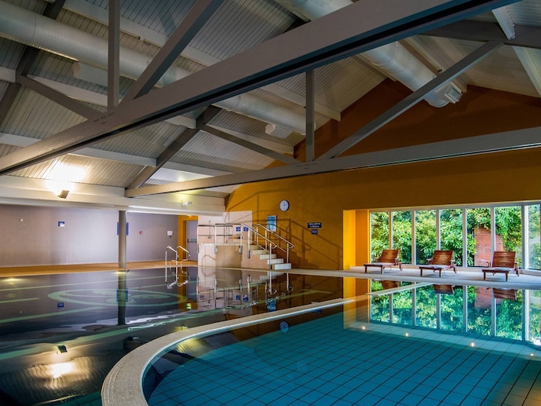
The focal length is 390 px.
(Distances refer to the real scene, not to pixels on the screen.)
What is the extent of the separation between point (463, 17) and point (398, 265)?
12098 millimetres

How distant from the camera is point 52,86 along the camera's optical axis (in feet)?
26.5

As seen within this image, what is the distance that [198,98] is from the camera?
4.16 metres

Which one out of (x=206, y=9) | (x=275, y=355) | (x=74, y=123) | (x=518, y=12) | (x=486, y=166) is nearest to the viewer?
(x=206, y=9)

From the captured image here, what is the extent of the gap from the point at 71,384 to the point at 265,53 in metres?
3.39

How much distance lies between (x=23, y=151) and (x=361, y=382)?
7306 mm

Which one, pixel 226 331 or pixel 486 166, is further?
pixel 486 166

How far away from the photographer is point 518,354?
14.8ft

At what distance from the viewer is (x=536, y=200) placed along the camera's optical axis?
423 inches

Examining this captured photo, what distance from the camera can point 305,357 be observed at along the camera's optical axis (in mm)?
4175

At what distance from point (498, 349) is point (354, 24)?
4.03m

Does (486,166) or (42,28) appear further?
(486,166)

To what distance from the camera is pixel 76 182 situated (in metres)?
12.3

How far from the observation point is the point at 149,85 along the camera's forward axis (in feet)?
14.4

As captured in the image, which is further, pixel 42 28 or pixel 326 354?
pixel 42 28

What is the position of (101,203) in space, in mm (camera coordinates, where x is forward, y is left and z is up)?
(13061, 5860, -15)

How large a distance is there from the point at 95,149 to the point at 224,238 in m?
7.10

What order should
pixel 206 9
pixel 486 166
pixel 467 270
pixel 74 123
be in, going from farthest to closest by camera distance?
pixel 467 270 > pixel 486 166 > pixel 74 123 > pixel 206 9

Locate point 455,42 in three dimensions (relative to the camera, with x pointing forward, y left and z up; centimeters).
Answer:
(844, -370, 321)

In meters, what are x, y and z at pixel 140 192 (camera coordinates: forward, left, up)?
(13.45, 4.59, 0.37)

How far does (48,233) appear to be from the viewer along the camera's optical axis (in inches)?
590

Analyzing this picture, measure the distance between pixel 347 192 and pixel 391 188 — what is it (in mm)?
1491

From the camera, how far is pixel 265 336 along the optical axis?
5.03 meters
